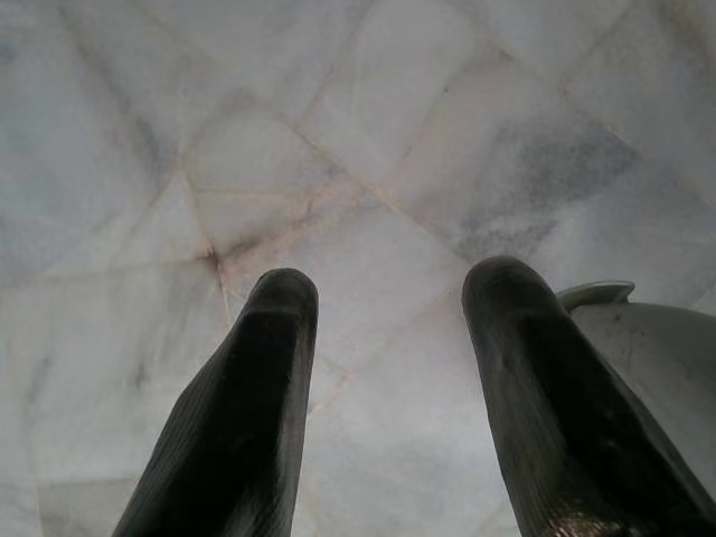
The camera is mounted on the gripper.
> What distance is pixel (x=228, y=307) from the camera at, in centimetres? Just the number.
68.2
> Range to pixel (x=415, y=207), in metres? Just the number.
0.646
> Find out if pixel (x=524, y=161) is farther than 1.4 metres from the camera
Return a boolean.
False
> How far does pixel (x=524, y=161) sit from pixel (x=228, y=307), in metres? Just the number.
0.473
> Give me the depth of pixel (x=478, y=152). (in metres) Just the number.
0.634
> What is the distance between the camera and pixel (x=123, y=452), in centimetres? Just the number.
71.9
